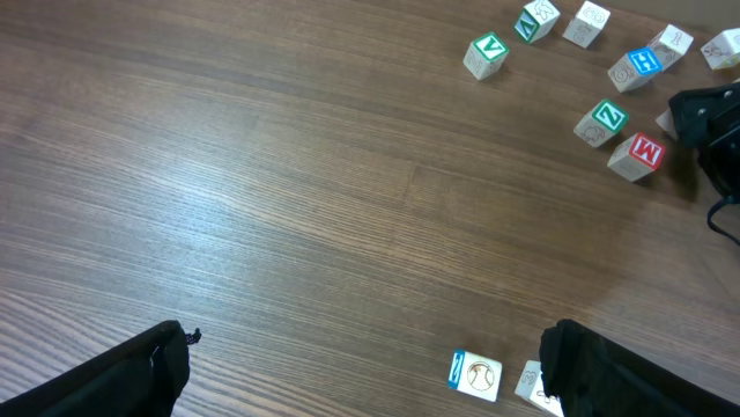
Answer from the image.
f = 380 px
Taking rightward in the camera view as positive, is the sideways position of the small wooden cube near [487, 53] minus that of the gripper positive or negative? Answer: positive
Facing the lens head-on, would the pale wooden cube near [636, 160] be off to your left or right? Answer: left
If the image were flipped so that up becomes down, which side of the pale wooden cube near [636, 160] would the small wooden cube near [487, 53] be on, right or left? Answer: left
